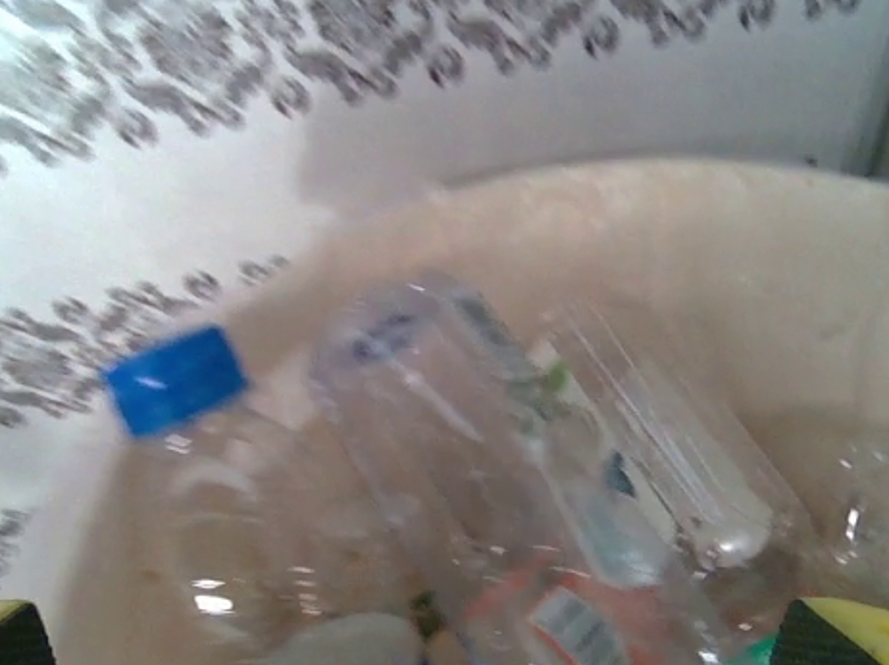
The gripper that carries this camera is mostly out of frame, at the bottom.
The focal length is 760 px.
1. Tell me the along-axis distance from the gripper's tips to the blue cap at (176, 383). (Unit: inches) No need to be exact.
3 inches
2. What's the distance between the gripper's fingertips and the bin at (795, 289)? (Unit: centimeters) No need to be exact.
20 centimeters
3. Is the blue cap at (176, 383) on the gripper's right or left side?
left
